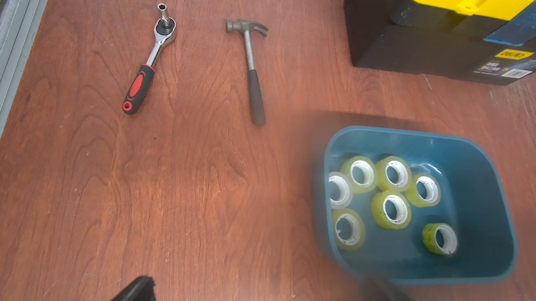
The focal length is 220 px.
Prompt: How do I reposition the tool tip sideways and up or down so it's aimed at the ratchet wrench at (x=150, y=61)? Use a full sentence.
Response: To center the ratchet wrench at (x=150, y=61) on the tool axis, the gripper moves 15.3 cm left and 5.6 cm up.

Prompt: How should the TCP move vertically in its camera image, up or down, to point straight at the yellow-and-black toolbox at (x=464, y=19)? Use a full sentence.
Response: Pointing the TCP at the yellow-and-black toolbox at (x=464, y=19) means moving it in the image up.

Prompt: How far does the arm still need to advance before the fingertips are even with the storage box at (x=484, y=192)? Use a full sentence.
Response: Moving straight along its axis, the tool tip reaches the level of the storage box at (x=484, y=192) after 18.5 cm.

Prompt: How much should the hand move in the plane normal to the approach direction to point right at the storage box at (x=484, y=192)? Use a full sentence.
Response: In the end effector's frame, pointing the fingers straight at the storage box at (x=484, y=192) calls for a shift of 30.3 cm right and 9.0 cm down.

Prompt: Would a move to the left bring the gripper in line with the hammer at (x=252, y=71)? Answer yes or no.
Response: Yes.

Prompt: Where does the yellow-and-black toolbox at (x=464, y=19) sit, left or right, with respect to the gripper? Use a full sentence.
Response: To line up with the yellow-and-black toolbox at (x=464, y=19), the gripper must shift right.

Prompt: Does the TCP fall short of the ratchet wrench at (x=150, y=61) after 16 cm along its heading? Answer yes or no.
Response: Yes.

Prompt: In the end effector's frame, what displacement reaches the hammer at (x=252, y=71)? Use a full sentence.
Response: In the tool frame, the offset from the fingertips to the hammer at (x=252, y=71) is 1.3 cm left, 4.1 cm up and 28.8 cm forward.

